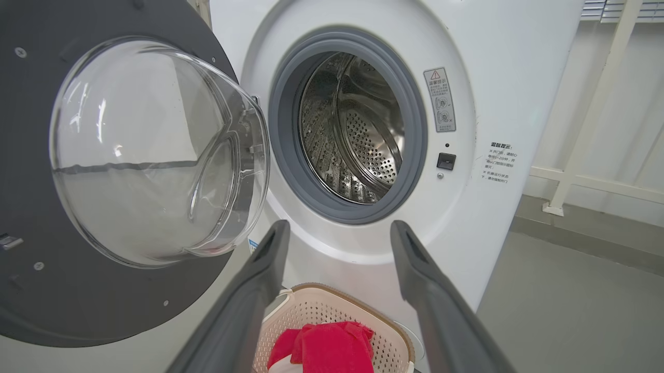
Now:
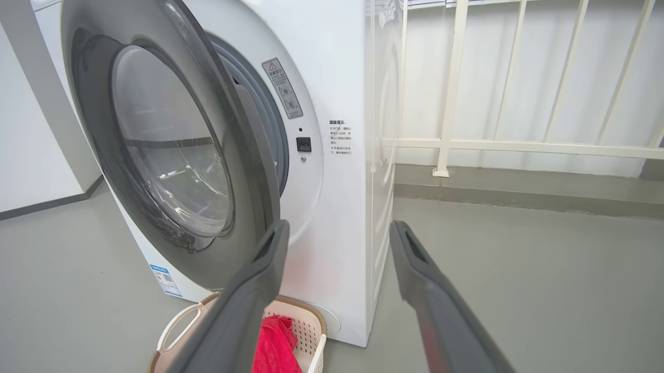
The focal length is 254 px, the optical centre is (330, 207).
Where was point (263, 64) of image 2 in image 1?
[425, 72]
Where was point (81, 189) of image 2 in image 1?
[196, 157]
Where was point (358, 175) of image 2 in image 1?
[507, 207]
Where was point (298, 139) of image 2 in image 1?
[440, 154]
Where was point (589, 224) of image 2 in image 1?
out of view
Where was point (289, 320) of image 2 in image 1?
[370, 332]
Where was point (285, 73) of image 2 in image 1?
[448, 84]
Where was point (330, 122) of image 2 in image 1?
[492, 144]
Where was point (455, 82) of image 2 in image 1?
[597, 109]
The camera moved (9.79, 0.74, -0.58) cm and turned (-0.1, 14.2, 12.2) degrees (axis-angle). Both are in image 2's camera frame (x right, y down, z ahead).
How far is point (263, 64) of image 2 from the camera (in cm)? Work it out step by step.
Same point in image 1: (425, 72)
Lens distortion: small
With the camera's turn undone = (425, 72) rotated by (0.1, -14.2, -12.2) degrees = (330, 68)
Parallax in x = 330 - 263 = 67 px
Pixels from centre = 330 - 330 = 0 px
Depth = (focal length · move right - pixels from centre · move ahead) / parallax = (254 · 9.79 - 0 · (-0.58)) / 67 = (2486.66 - 0) / 67 = 2486.66 / 67 = 37.1 cm
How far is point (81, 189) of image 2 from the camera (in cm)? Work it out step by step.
Same point in image 1: (196, 157)
Lens distortion: too large to triangulate
Depth ≈ 156.1 cm
